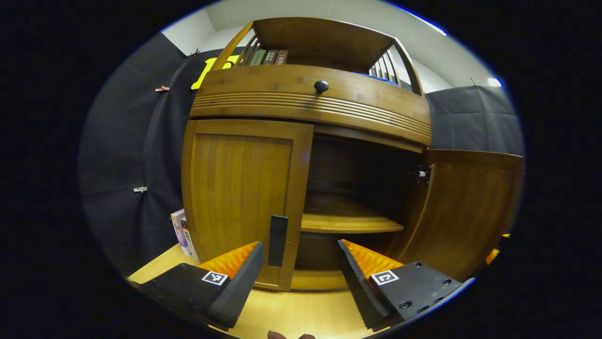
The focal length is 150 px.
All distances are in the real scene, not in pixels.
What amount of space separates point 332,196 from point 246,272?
52.1 cm

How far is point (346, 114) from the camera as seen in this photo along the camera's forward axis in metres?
0.256

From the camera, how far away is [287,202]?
0.928ft

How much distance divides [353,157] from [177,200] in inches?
41.36

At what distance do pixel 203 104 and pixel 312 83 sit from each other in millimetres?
243

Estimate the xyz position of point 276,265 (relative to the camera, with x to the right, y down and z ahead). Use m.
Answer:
(-0.050, 0.228, 0.265)

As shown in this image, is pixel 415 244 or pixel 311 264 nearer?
pixel 415 244

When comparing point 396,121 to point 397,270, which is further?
point 396,121

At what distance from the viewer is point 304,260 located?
0.504 m

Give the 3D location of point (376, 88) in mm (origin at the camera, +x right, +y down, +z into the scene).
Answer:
(168, -207, 248)

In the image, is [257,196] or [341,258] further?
[257,196]

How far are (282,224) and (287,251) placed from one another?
0.358 feet

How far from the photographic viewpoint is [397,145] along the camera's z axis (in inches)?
10.46

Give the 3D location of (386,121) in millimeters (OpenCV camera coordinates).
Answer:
(175, -116, 252)

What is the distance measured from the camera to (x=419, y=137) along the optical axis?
248 millimetres

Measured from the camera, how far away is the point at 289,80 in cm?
25.5

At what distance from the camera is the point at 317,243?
0.647 metres

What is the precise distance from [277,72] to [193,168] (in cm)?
30.0

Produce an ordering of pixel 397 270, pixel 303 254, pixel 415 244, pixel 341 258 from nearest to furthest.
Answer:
pixel 397 270 → pixel 341 258 → pixel 415 244 → pixel 303 254

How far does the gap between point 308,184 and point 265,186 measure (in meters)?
0.365

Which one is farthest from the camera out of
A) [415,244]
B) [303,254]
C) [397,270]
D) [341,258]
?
[303,254]

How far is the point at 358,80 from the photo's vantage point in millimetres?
250

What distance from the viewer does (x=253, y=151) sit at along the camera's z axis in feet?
0.893
